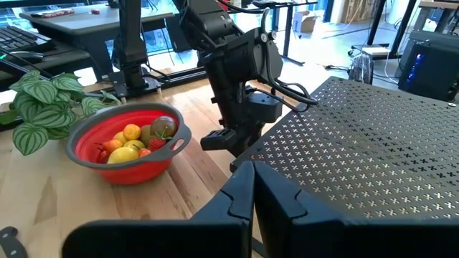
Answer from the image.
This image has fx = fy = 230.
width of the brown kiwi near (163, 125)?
My estimate is 47 millimetres.

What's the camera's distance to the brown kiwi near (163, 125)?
426 millimetres.

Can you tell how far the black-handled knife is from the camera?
322 millimetres, roughly.

